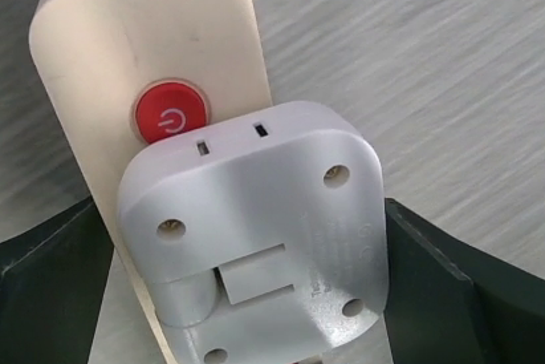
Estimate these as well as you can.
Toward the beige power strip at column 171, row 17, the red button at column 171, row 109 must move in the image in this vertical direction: up.
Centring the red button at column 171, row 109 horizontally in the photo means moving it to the right.
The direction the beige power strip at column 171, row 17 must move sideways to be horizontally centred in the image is right.
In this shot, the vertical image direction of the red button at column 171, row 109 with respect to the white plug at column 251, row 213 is up.
